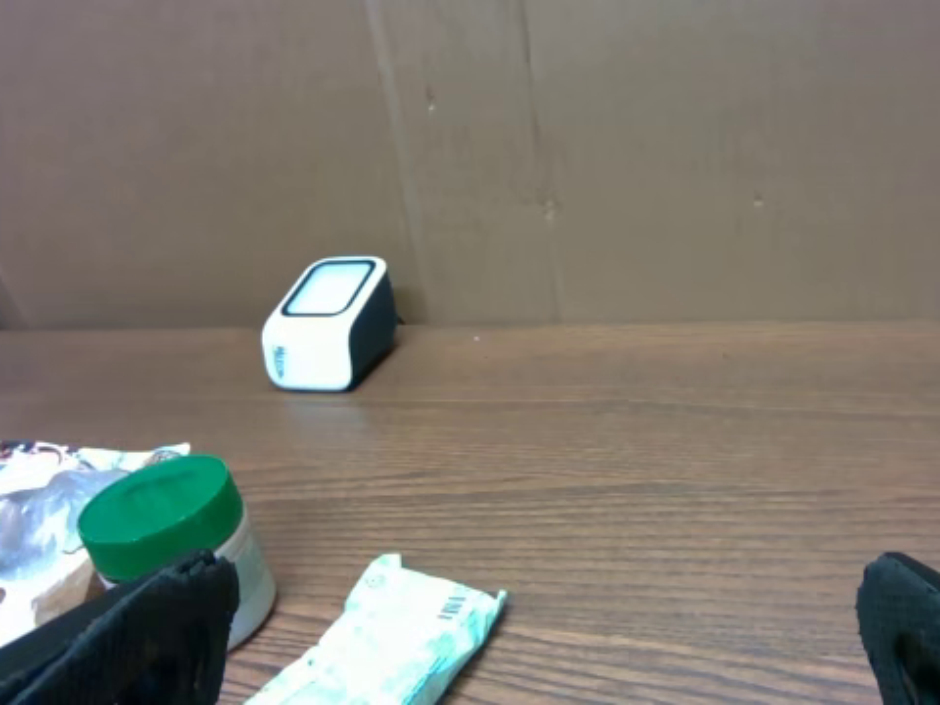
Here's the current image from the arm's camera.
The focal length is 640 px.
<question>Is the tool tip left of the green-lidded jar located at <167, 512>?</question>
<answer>no</answer>
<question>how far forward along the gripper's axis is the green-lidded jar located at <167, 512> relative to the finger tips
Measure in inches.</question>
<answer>6.4 in</answer>
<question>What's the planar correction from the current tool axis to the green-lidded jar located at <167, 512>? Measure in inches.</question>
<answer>7.3 in to the left, then 4.7 in down</answer>
